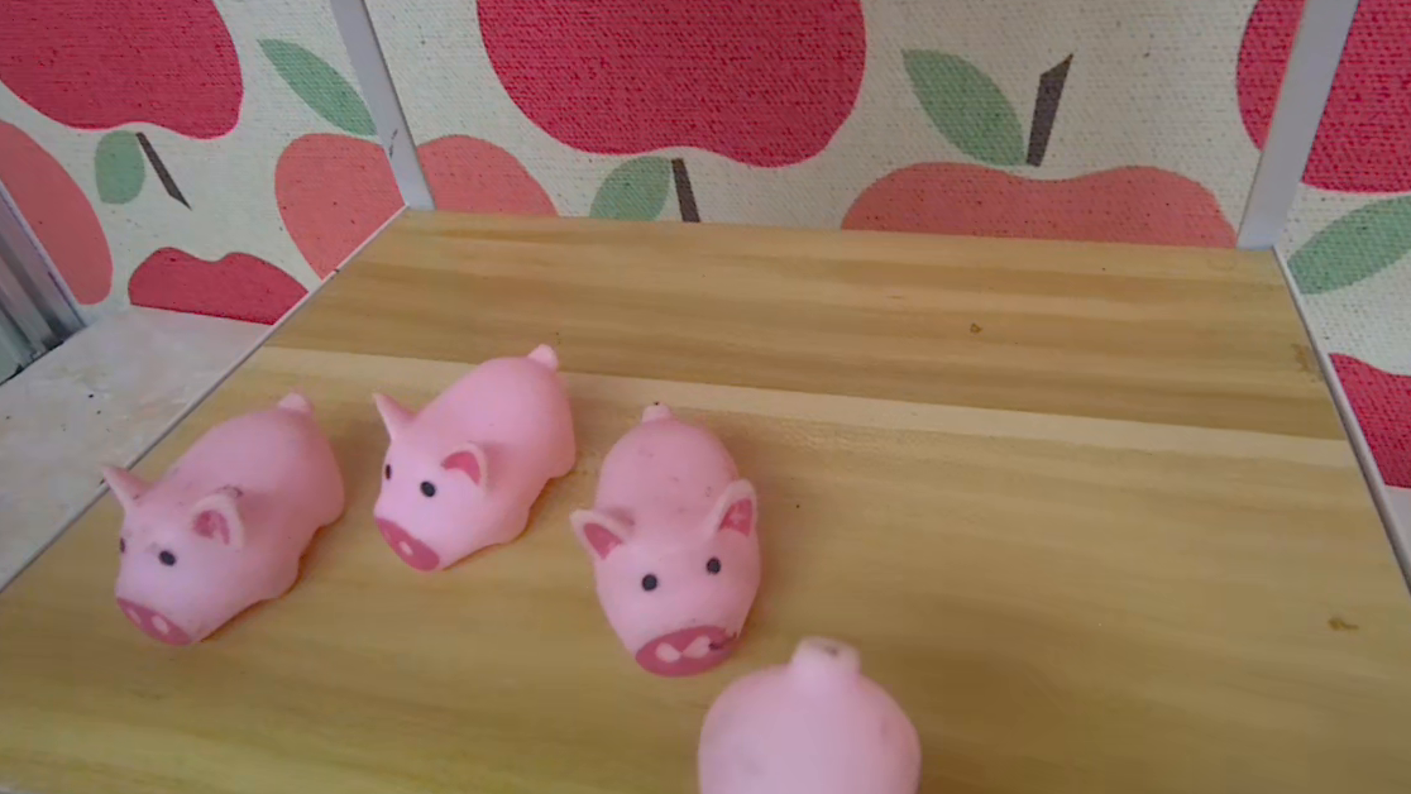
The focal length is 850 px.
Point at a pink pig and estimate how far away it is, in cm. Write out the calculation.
Pixel: (220, 529)
Edges: (192, 444), (255, 602)
Span in pixels = √((255 − 192)² + (602 − 444)²) = 170 px
Actual span ≈ 3.3 cm
Distance = focal length × actual span / span in pixels = 850 × 3.3 / 170 = 16.5 cm
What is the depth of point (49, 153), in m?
0.531
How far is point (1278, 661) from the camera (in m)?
0.152
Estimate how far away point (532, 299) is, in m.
0.257
